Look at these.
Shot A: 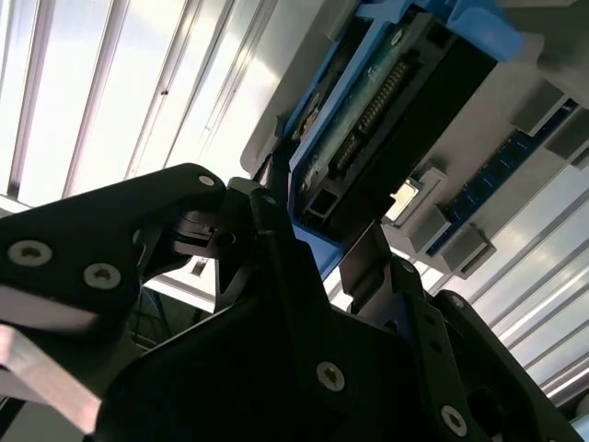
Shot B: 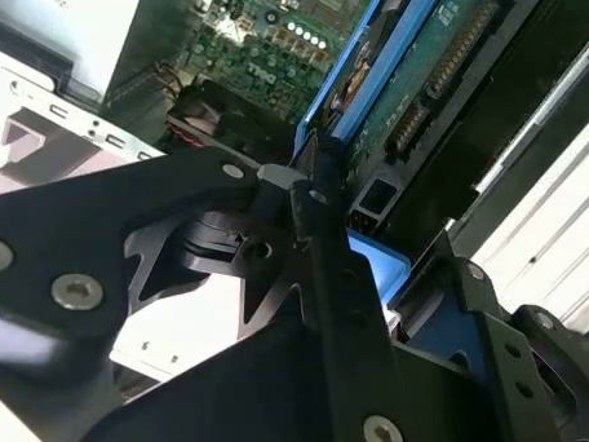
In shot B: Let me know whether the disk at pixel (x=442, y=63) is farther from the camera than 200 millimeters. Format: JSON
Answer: {"result": false}
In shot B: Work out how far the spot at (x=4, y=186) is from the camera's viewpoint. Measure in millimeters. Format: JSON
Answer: {"result_mm": 395}
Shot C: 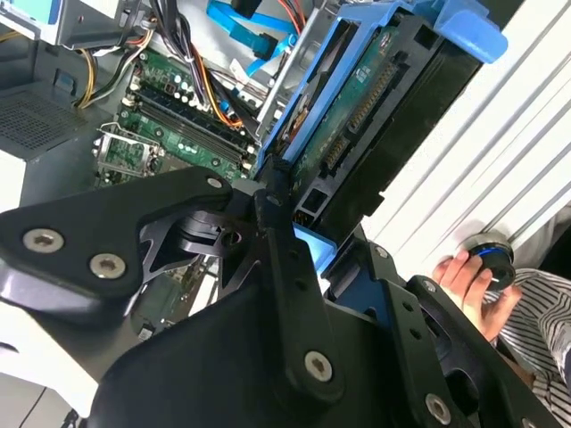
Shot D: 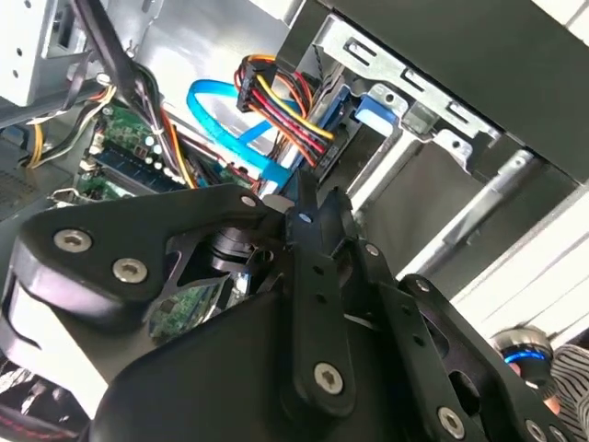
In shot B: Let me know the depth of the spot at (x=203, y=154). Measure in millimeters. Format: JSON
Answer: {"result_mm": 117}
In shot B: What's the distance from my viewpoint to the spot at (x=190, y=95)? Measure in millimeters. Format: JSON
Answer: {"result_mm": 380}
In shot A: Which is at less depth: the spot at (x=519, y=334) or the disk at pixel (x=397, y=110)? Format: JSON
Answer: {"result": "disk at pixel (x=397, y=110)"}
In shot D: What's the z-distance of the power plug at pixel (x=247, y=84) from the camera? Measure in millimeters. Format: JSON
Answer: {"result_mm": 163}
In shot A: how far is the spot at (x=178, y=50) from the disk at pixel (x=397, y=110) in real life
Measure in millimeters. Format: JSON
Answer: {"result_mm": 184}
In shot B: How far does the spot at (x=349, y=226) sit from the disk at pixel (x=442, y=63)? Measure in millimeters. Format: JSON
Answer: {"result_mm": 46}
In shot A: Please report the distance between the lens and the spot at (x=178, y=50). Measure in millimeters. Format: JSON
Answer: {"result_mm": 236}
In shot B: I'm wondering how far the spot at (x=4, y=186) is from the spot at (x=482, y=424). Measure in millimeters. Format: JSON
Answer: {"result_mm": 401}
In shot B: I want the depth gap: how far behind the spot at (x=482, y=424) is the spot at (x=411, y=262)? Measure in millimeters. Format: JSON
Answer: {"result_mm": 52}
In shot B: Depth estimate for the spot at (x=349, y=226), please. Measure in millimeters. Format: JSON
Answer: {"result_mm": 133}
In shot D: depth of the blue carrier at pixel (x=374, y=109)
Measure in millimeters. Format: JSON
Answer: {"result_mm": 151}
